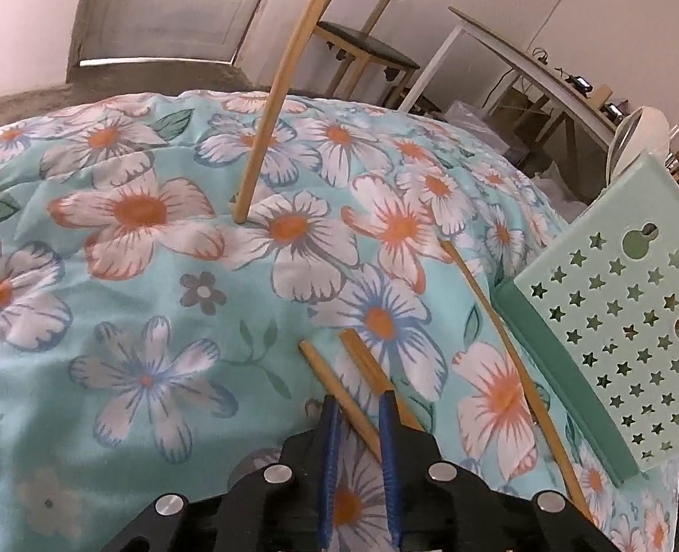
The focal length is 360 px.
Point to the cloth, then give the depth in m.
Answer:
(72,284), 0.099 m

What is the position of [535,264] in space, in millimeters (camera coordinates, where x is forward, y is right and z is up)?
(191, 117, 10)

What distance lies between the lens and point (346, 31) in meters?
1.248

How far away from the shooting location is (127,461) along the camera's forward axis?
0.249 feet

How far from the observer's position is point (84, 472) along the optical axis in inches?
2.65

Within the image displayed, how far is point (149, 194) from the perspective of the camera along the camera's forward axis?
0.454 ft

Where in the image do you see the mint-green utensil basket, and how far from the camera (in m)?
(650, 342), 0.146 m

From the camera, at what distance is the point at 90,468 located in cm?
6.9

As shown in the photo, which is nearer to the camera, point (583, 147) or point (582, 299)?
point (582, 299)

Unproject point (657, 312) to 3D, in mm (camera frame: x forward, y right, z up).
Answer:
(140, 179, -14)

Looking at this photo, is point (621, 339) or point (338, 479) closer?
point (338, 479)

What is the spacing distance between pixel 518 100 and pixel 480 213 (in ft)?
5.748

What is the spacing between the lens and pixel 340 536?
0.087m

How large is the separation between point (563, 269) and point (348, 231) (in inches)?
5.00

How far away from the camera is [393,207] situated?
0.201 metres

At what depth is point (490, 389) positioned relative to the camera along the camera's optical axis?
0.499ft

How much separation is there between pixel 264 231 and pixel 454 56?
88.15 inches

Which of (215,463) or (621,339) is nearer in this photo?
(215,463)

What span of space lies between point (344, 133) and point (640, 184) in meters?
0.183
